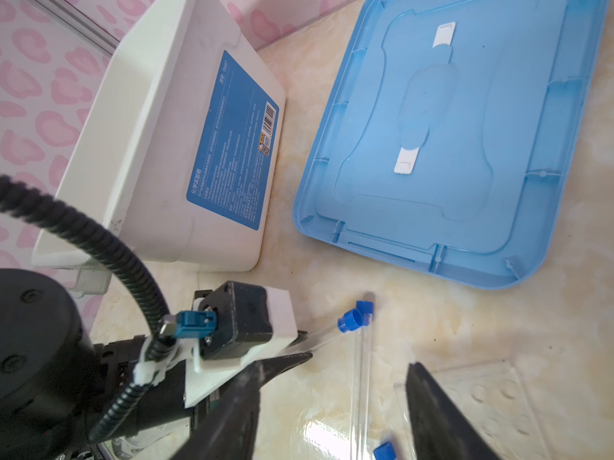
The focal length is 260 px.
I need the approach-axis distance from the fingertips to the white bin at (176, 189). Use inches. Number only.
6.9
I need the approach-axis distance from the fingertips to the blue lid at (432, 187). Use inches. Number only.
6.6
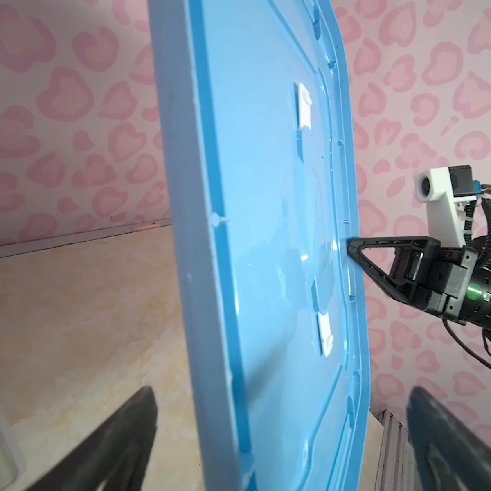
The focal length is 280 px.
I need the approach-axis distance from the fingertips to the blue lid. Use inches. Number only.
2.1
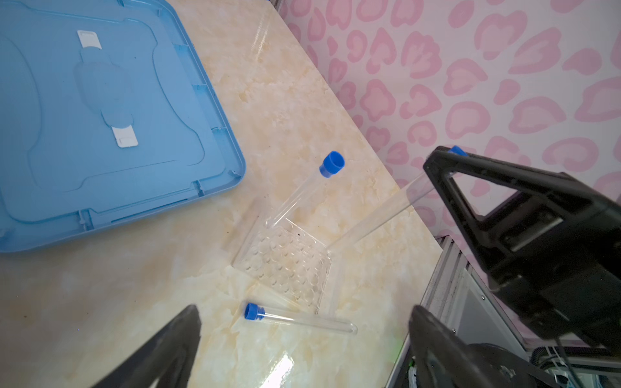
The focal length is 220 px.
I need the approach-axis distance from the fingertips to the blue lid at (333, 163). Use inches. Number only.
4.1
